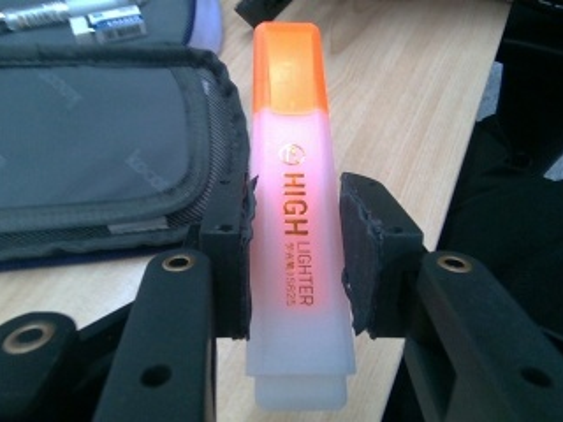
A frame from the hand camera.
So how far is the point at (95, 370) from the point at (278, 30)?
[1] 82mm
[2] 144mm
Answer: 2
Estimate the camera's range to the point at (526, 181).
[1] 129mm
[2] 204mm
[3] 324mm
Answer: 3
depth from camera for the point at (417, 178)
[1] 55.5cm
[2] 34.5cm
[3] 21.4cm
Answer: 3
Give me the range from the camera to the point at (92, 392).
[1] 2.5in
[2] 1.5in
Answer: 1
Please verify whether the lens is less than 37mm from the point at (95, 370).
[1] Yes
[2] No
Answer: 2
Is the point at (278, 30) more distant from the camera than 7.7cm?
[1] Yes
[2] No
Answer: 1
